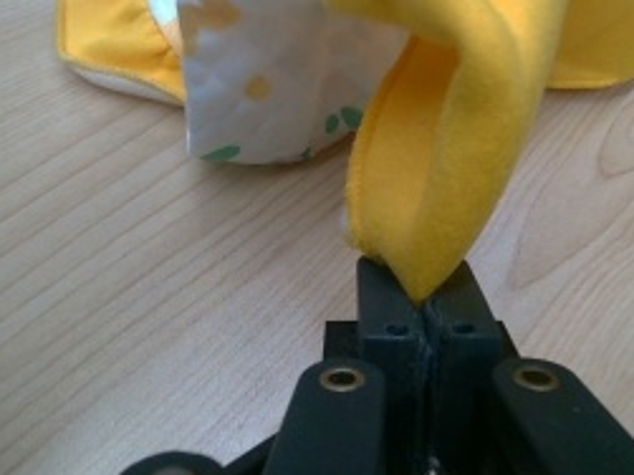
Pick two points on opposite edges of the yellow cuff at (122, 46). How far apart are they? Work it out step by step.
Real size: about 3.2 cm
Edge pixels: (70, 62), (162, 35)
Size in the image = sqrt((162 - 70)^2 + (62 - 35)^2) = 96 px
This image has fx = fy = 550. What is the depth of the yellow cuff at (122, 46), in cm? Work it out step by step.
Depth = focal length * real size / size in the image = 550 * 3.2 / 96 = 18.3 cm
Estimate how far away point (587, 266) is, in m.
0.17
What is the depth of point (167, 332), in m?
0.15
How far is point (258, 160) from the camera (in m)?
0.17
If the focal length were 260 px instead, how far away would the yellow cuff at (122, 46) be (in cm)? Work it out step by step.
Depth = focal length * real size / size in the image = 260 * 3.2 / 96 = 8.7 cm
